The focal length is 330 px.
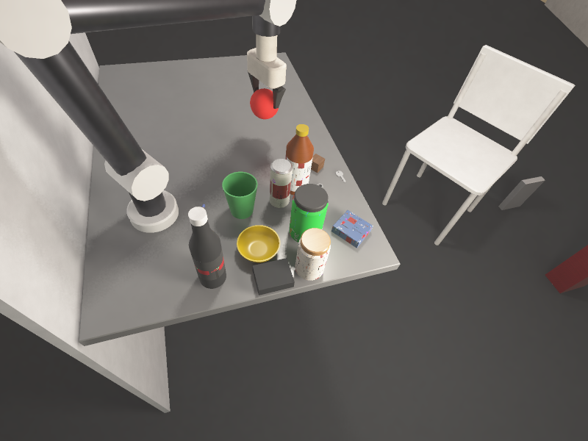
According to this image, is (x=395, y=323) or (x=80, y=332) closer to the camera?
(x=80, y=332)

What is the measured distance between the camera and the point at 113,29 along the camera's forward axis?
20.15 inches

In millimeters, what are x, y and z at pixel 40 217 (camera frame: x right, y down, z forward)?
(-463, -5, 611)

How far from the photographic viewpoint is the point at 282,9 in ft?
2.37

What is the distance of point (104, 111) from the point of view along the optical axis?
1.828 ft

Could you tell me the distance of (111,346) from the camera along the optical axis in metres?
0.83

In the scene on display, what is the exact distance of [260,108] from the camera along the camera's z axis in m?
0.91

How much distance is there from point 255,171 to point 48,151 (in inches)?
18.96

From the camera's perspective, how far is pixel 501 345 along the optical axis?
158.0cm

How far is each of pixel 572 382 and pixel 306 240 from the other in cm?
162.5

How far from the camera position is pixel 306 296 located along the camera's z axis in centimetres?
165.2

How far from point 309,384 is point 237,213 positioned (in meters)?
0.94

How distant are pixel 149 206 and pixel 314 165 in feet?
1.50

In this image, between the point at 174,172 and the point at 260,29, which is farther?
the point at 174,172

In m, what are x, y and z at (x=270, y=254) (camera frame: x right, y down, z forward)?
(-0.055, 0.081, 0.791)

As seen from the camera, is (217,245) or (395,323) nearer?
(217,245)

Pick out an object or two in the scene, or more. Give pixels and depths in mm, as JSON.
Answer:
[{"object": "cup", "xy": [240, 188], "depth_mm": 855}, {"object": "bowl", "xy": [258, 243], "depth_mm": 812}, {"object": "box", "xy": [273, 276], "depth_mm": 737}, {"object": "bottle", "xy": [300, 157], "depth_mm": 810}]

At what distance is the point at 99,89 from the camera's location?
544mm
